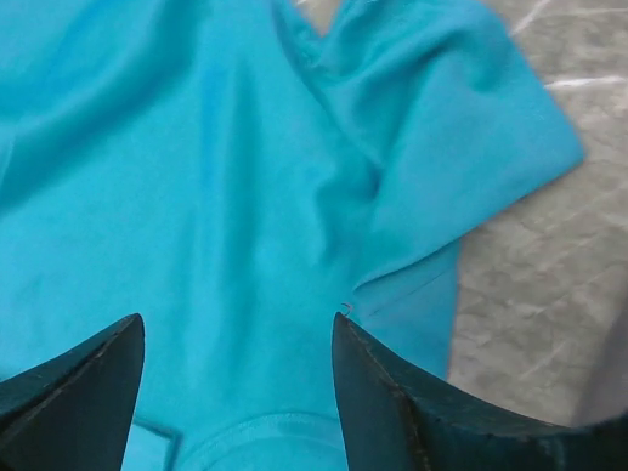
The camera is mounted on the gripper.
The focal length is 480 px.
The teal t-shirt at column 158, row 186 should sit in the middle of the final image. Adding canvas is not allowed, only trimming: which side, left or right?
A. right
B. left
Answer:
A
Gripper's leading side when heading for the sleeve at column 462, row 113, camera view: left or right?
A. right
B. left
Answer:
A
